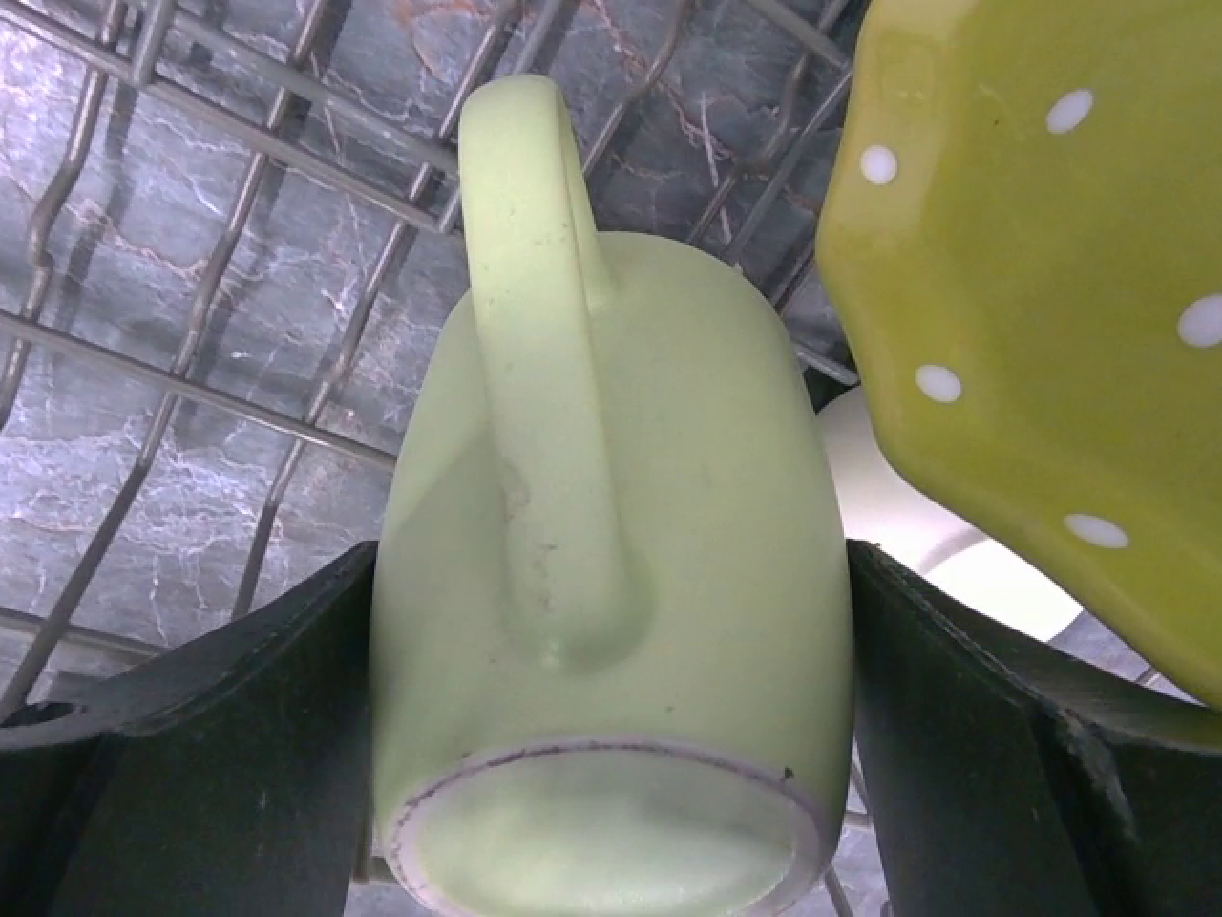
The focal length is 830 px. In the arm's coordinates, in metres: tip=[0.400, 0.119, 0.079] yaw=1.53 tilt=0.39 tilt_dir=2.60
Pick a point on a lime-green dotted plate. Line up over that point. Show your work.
Lime-green dotted plate: at (1127, 247)
Going straight down, the gripper lands at: (617, 553)
Error right in the picture ≈ 0.068 m
Error up in the picture ≈ 0.059 m
Picture right, in the arm's axes = (cos(yaw), sin(yaw)) = (cos(1.53), sin(1.53)) = (0.041, 0.999)
Picture up, in the arm's axes = (-sin(yaw), cos(yaw)) = (-0.999, 0.041)
Move = error right × picture right + error up × picture up = 0.068 × (0.041, 0.999) + 0.059 × (-0.999, 0.041) = (-0.056, 0.070) m
Target = tip + move = (0.400, 0.119) + (-0.056, 0.070) = (0.344, 0.189) m
Length of the move = √((-0.056)² + 0.070²) = 0.090 m
Lined up before moving (within 0.02 m)? 0.090 ≥ 0.02, so no
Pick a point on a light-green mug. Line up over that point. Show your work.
Light-green mug: at (610, 600)
Going straight down, the gripper lands at: (617, 553)
Error right in the picture ≈ -0.009 m
Error up in the picture ≈ 0.031 m, ignoring height (the point only appears below the landing spot because of the viewpoint)
Picture right, in the arm's axes = (cos(yaw), sin(yaw)) = (cos(1.53), sin(1.53)) = (0.041, 0.999)
Picture up, in the arm's axes = (-sin(yaw), cos(yaw)) = (-0.999, 0.041)
Move = error right × picture right + error up × picture up = -0.009 × (0.041, 0.999) + 0.031 × (-0.999, 0.041) = (-0.031, -0.008) m
Target = tip + move = (0.400, 0.119) + (-0.031, -0.008) = (0.369, 0.111) m
Length of the move = √((-0.031)² + (-0.008)²) = 0.032 m
Lined up before moving (within 0.02 m)? 0.032 ≥ 0.02, so no
